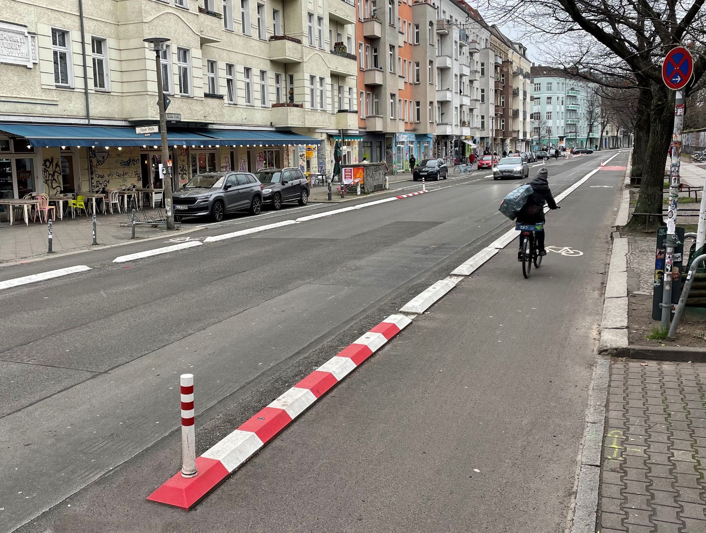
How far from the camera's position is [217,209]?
22.5 m

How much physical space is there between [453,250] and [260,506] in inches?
438

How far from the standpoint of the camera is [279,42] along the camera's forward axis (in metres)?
37.4

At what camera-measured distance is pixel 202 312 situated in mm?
9180

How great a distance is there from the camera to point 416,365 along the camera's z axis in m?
6.82

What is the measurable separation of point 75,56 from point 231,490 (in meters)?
24.1

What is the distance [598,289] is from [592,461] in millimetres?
6256

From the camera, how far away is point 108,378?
21.4 ft

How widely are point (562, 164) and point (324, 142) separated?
37476 millimetres

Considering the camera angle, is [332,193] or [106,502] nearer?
[106,502]

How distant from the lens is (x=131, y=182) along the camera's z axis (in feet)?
92.7

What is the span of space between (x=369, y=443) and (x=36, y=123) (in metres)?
21.7

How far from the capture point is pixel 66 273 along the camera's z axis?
12758 millimetres

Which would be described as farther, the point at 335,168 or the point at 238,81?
the point at 335,168

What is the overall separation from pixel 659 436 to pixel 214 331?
521cm

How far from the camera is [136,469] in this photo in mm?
4602

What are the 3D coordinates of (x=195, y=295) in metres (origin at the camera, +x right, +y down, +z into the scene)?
(-2.47, 0.45, 10.38)

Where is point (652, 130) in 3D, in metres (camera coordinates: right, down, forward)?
(6.95, -3.14, 15.42)

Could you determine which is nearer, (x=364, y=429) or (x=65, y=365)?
(x=364, y=429)

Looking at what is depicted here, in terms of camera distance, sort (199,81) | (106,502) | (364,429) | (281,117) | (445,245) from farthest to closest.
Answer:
1. (281,117)
2. (199,81)
3. (445,245)
4. (364,429)
5. (106,502)

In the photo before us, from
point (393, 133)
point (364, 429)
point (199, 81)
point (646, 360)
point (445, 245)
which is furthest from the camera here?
point (393, 133)

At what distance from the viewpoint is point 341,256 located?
13.9 m

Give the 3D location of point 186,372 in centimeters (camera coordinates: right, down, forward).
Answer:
(-166, 105, 663)
